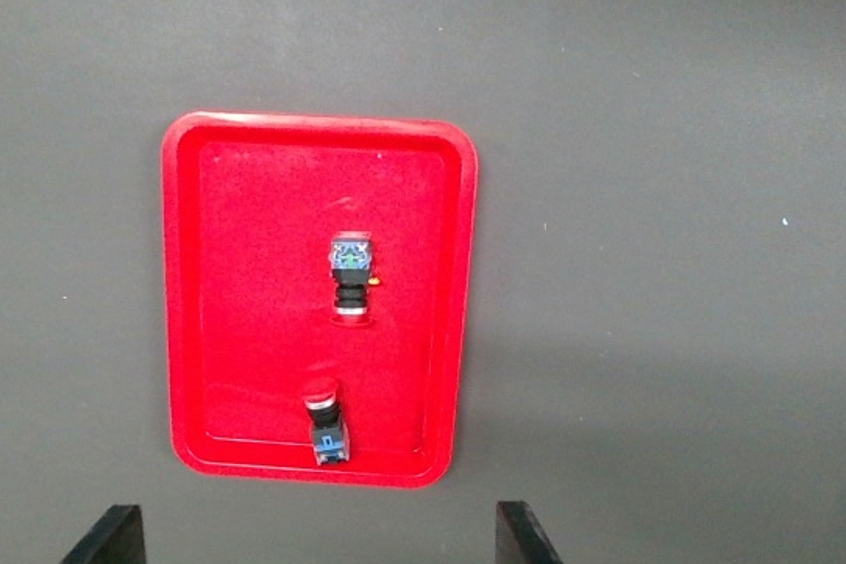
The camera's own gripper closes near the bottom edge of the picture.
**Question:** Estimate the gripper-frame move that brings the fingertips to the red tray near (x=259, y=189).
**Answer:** 3.2 in left / 5.5 in up / 15.2 in forward

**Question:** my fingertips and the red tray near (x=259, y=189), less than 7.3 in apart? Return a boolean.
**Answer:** false

